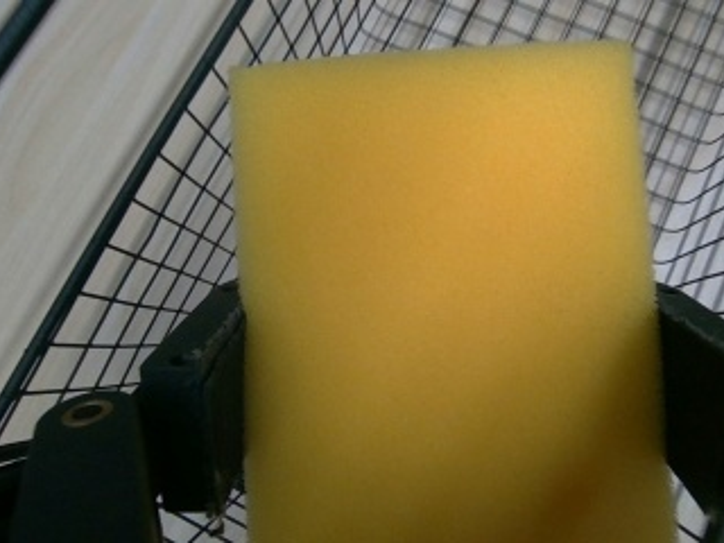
A string stretched from the point at x=661, y=222 to the point at x=69, y=26 would measure 25.9 centimetres.
A string stretched from the point at x=127, y=383 to the point at x=494, y=428 would measure 15.7 centimetres.
A string stretched from the point at x=152, y=100 to the point at x=571, y=320 would measure 19.7 centimetres.
Of the two, the point at x=501, y=134 and the point at x=661, y=222, the one nearest the camera is the point at x=501, y=134.
